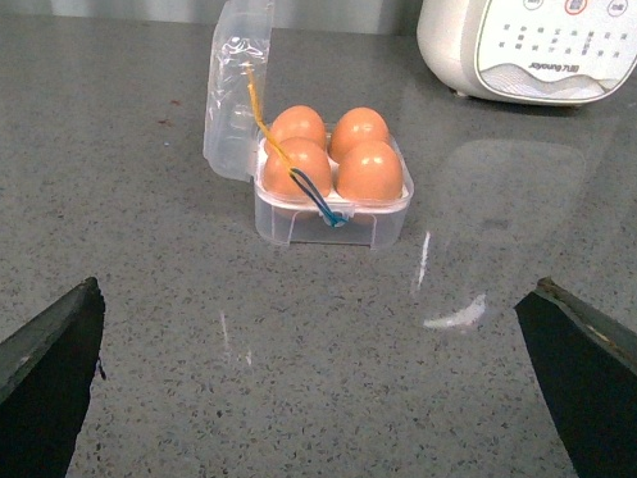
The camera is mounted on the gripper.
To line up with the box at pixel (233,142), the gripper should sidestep left.
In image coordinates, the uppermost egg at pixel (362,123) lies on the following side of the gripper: right.
